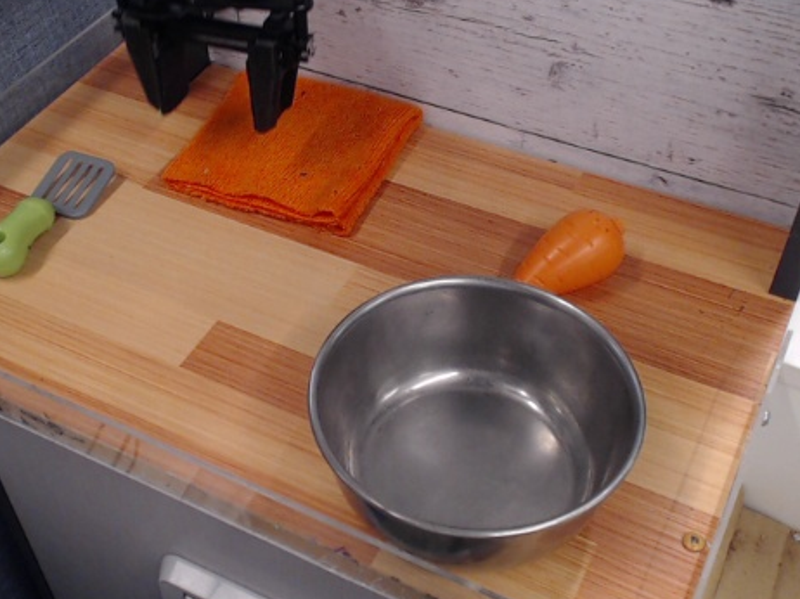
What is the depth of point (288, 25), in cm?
47.6
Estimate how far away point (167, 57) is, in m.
0.513
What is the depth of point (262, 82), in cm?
48.3
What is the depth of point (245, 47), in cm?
48.6
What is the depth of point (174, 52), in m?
0.518
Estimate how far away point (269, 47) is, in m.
0.469
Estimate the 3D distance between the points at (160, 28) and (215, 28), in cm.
3.0
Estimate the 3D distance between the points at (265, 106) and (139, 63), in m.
0.067
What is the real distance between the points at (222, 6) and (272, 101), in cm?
4.9
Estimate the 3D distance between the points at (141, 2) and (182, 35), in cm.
2.4
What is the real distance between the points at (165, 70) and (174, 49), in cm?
1.2
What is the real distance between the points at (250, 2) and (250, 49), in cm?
2.0
